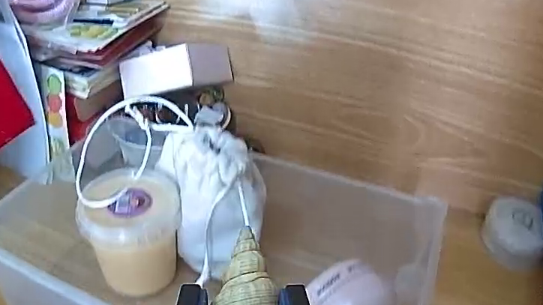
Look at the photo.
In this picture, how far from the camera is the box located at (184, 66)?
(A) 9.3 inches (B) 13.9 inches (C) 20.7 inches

(B)

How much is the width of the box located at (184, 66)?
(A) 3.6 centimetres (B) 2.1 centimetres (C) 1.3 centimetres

(A)

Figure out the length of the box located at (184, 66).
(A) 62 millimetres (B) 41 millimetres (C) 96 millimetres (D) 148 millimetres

(C)

